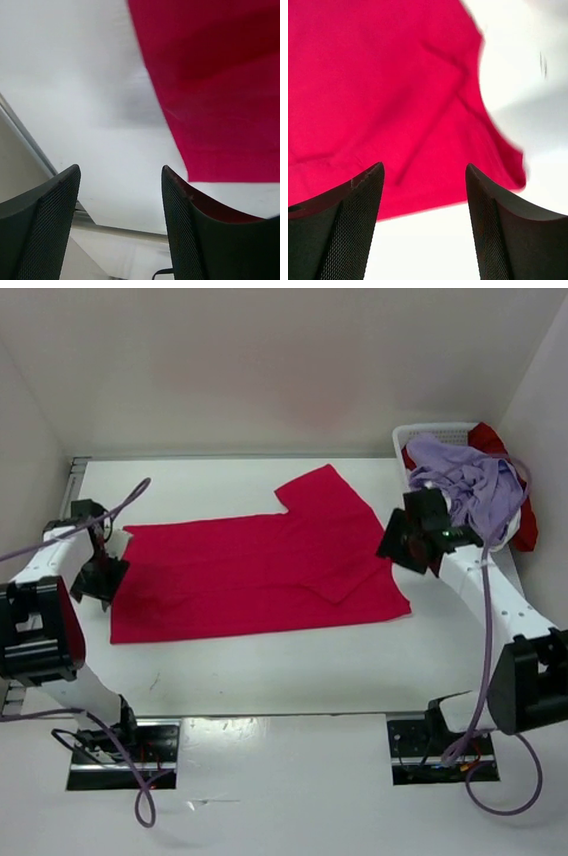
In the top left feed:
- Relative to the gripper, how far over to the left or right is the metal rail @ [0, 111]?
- left: 13 cm
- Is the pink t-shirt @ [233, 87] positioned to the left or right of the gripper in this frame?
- right
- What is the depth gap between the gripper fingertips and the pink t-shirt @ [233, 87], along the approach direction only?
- approximately 4 cm
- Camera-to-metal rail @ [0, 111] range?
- approximately 23 cm
